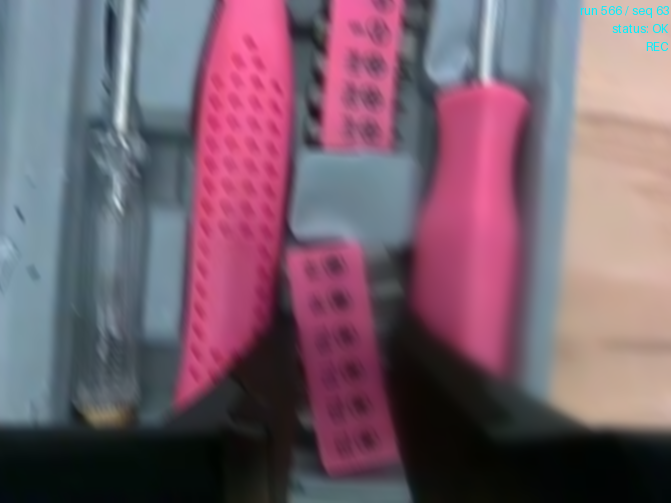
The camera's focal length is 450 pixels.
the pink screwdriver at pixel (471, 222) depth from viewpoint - 3.7 inches
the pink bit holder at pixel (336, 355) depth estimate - 3.8 inches
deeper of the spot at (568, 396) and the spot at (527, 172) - the spot at (568, 396)
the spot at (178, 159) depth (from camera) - 4.1 inches
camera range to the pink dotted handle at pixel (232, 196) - 3.6 inches
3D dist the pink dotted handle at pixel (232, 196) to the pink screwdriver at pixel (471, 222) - 1.9 inches
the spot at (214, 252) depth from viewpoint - 3.6 inches
